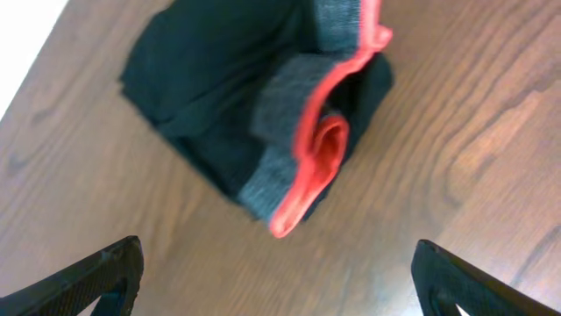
The depth at the black fabric at (x=213, y=47) is 246 millimetres.
The horizontal and vertical correction to target the black fabric at (x=213, y=47) is 57 millimetres to the left and 55 millimetres up.
